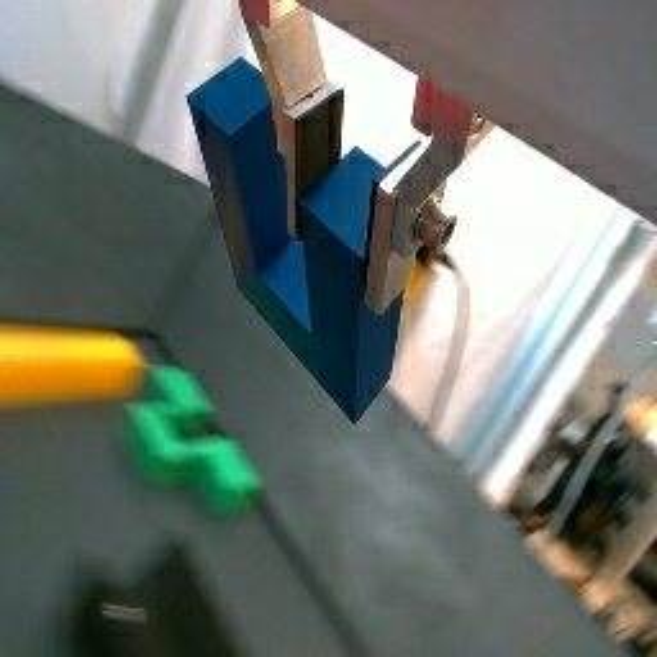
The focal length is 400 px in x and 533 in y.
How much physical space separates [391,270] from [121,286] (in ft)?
1.72

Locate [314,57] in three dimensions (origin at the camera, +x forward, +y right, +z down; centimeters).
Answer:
(12.6, -0.2, -6.5)

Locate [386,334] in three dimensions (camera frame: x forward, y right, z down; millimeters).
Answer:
(177, 29, 1)

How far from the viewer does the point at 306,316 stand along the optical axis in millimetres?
198

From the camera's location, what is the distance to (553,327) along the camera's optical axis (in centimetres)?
54.7

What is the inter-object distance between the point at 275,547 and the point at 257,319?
0.25 meters

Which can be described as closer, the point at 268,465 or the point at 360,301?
the point at 360,301

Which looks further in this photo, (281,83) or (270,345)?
(270,345)

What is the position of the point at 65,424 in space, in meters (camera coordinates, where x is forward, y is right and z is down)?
(0.398, -0.255, 0.070)

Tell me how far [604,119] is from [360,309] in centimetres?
9.5

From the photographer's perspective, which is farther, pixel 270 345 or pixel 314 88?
pixel 270 345

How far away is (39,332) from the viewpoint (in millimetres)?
466

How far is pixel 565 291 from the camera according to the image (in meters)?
0.54

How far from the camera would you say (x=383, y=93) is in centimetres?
71.5

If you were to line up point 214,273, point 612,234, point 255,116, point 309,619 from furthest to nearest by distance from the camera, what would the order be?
1. point 214,273
2. point 612,234
3. point 309,619
4. point 255,116

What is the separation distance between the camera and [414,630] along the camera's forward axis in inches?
16.68

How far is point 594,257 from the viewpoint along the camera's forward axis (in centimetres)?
52.6

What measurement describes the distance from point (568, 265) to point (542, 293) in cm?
4.2

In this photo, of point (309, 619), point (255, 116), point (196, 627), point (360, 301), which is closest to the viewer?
point (360, 301)

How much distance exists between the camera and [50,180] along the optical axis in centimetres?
47.6

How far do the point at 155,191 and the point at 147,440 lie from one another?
318mm

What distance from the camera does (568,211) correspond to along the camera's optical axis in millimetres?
549

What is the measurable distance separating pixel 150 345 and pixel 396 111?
503mm
